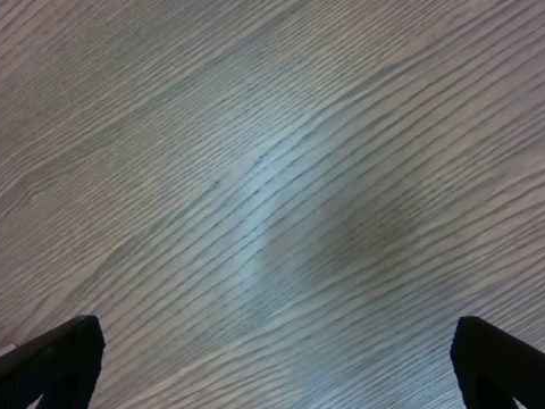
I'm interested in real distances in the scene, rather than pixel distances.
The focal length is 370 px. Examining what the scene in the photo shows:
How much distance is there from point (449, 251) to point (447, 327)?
6.2cm

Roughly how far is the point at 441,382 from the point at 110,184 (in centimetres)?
32.3

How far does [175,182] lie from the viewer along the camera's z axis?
1.033ft

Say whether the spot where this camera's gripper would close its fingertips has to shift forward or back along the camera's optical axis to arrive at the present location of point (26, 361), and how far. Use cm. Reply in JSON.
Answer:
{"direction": "back", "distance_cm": 2.6}

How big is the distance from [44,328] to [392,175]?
335mm

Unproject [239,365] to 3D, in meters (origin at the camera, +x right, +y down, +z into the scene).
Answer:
(-0.029, 0.137, 0.315)

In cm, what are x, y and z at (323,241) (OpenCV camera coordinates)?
(4.2, 3.0, 30.3)

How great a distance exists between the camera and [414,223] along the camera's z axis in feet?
0.966

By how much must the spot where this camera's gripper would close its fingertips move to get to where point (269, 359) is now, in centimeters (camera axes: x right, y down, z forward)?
(-0.2, 9.7, 21.7)

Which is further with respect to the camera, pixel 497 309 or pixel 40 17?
pixel 40 17

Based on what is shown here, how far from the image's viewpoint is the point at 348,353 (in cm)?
30.4

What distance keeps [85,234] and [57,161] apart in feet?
0.229

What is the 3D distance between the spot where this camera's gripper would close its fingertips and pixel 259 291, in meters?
0.219

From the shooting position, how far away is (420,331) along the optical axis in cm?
29.7

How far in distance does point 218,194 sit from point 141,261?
9.1cm

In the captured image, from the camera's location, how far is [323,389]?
12.11 inches

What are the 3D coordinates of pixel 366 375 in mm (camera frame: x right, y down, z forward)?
(77, 141, 303)

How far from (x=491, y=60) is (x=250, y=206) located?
8.70 inches

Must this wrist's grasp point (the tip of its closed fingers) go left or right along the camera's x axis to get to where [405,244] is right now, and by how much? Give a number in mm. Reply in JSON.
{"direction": "right", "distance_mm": 108}

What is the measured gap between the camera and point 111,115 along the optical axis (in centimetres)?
31.9

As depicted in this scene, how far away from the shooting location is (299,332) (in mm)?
308

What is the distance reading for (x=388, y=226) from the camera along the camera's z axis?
11.69 inches

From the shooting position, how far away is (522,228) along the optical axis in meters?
0.286

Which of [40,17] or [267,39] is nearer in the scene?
[267,39]
